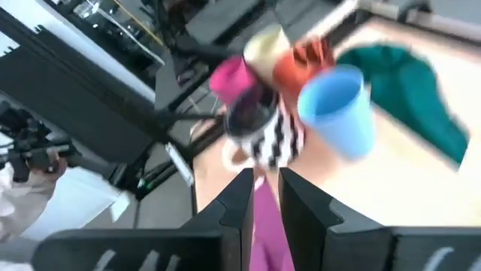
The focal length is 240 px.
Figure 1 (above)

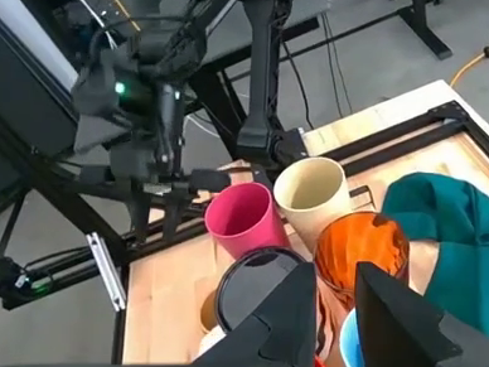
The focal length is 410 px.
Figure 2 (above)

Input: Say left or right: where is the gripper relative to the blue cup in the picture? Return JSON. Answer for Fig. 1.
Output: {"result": "left"}
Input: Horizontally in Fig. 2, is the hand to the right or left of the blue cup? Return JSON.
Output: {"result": "left"}
